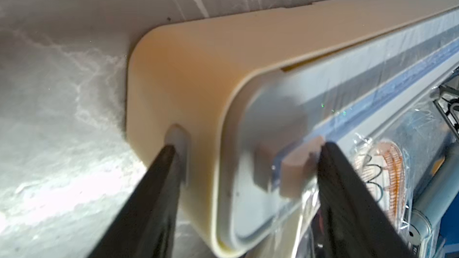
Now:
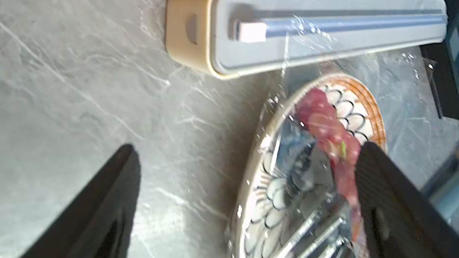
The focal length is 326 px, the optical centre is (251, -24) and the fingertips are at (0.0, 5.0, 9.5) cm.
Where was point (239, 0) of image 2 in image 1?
[279, 95]
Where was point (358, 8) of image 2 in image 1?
[412, 45]
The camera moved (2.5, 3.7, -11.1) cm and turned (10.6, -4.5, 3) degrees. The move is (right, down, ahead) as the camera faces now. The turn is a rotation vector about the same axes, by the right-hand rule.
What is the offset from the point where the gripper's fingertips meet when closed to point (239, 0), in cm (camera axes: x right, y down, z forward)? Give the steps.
In image 1: (279, 95)
Lens distortion: small
Without the rotation = (279, 95) rotated by (-10.6, 4.5, -3) degrees = (317, 168)
Shift in y = 168 − 0 = 168 px
Pixels from centre = 168 − (-24) = 192 px
Depth = (focal length × move down − pixels from centre × move ahead) / shift = (326 × 3.7 − 192 × (-11.1)) / 168 = (1206.2 − (-2131.2)) / 168 = 3337.4 / 168 = 19.9 cm
Right of the camera = (x − centre x) × depth / focal length = (239 − 251) × 19.9 / 326 = -0.7 cm
Down from the camera = (y − centre y) × depth / focal length = (0 − (-24)) × 19.9 / 326 = 1.5 cm
Offset = (right, down, depth) − fingertips = (-0.7, 1.5, 19.9) − (0.0, 5.0, 9.5) = (-0.7, -3.5, 10.4) cm
Would closing now pinch that exact spot? no
